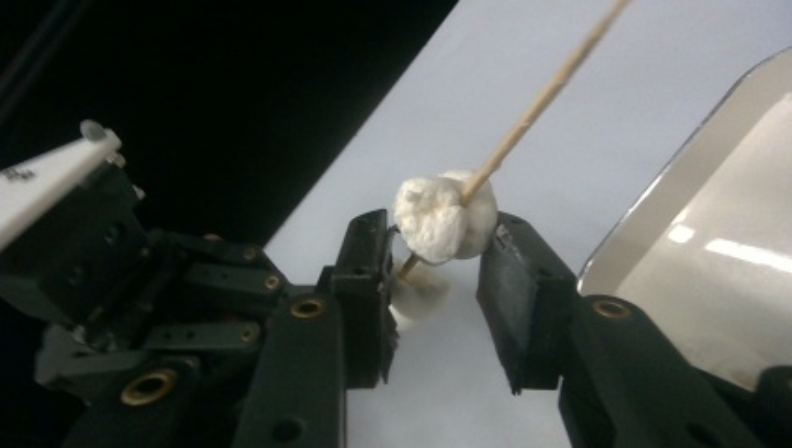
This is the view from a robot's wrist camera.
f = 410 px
**open gripper how much for the marshmallow seen at column 447, row 228? (Unit: cm)**
2.3

**camera to the marshmallow seen at column 447, row 228 distance pls
(Unit: cm)**
8.7

